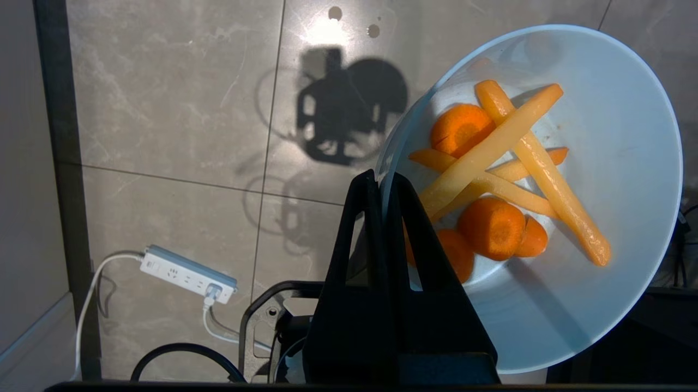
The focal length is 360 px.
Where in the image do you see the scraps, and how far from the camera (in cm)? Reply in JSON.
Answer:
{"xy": [490, 179], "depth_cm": 15.8}

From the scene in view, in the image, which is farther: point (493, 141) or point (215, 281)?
point (215, 281)

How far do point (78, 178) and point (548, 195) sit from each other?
2.826ft

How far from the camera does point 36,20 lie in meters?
0.615

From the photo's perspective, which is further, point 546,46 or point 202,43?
point 202,43

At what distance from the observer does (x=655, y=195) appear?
143 mm

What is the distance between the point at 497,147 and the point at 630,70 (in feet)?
0.169

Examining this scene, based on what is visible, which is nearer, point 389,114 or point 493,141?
point 493,141

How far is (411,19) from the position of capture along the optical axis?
65.1 centimetres

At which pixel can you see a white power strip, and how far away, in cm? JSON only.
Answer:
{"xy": [188, 274], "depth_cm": 79.9}

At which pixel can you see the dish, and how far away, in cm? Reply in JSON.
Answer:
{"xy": [617, 163], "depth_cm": 15.4}

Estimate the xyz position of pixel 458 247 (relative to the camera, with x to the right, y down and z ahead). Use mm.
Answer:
(52, 22, 165)

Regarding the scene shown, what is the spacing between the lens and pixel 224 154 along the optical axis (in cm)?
72.7

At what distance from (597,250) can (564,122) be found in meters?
0.060

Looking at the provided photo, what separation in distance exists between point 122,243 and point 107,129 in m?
0.256

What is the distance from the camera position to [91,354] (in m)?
0.916

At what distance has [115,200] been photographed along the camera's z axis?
75.1 centimetres

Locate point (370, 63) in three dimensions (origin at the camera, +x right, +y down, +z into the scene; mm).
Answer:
(43, -263, 679)

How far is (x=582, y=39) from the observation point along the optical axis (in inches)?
4.77

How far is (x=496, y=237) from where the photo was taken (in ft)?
0.513
